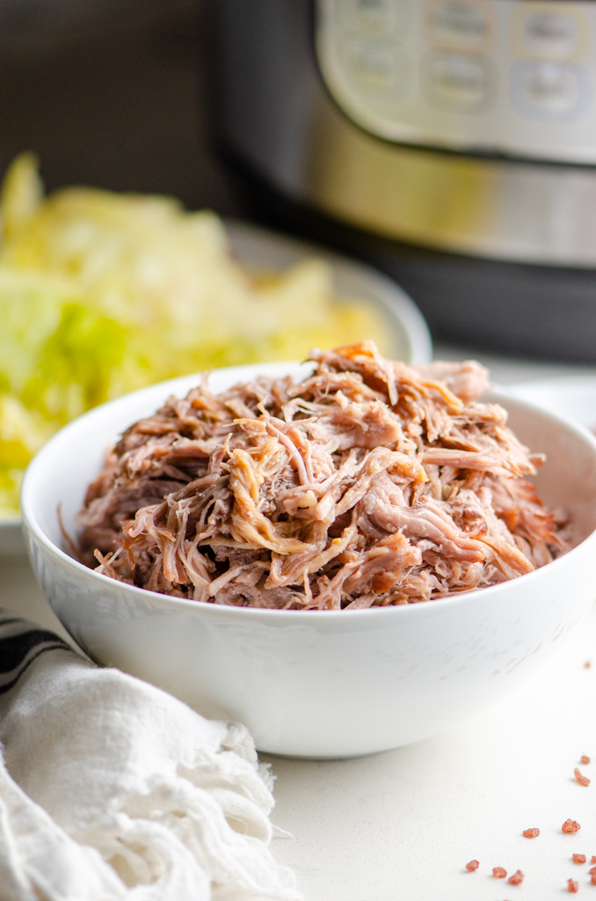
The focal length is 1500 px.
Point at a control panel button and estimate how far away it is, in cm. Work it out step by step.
Pixel: (549, 90)
Edge pixels: (512, 86), (588, 94)
Apparent span = sqrt((588 - 512)**2 + (94 - 86)**2) = 76 px
Physical span ~ 2.9 cm
Depth = focal length * physical span / apparent span = 1500 * 2.9 / 76 = 57.2 cm
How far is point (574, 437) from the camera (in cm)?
46.1
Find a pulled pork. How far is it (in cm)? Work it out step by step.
Pixel: (323, 490)
Edge pixels: (85, 504), (532, 472)
Apparent span = sqrt((532 - 85)**2 + (504 - 472)**2) = 448 px
Physical span ~ 12.3 cm
Depth = focal length * physical span / apparent span = 1500 * 12.3 / 448 = 41.2 cm
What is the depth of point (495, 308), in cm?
62.8
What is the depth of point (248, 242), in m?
0.74
